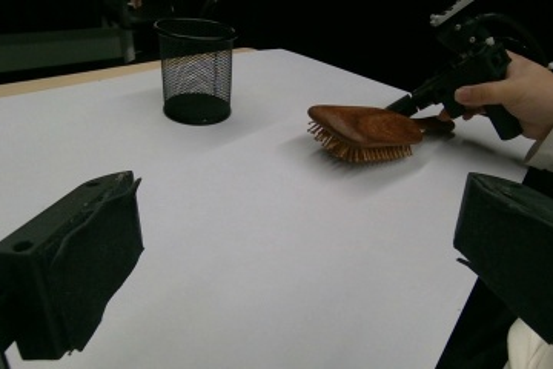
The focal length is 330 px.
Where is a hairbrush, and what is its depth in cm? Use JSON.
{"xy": [366, 126], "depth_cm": 33.6}
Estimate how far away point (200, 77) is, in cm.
36.0
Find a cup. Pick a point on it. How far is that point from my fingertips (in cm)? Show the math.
Where the fingertips would meet: at (305, 190), depth ≈ 11.2 cm
Cup: at (195, 69), depth ≈ 35.4 cm
Ahead = object depth - fingertip depth = 35.4 - 11.2 = 24.2 cm
Right of the fingertips ≈ -9.5 cm
Down from the fingertips ≈ -12.4 cm
Total distance = √(ahead² + right² + down²) = √(24.2² + (-9.5)² + (-12.4)²) = 28.8 cm
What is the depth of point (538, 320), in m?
0.070
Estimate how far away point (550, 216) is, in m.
0.069
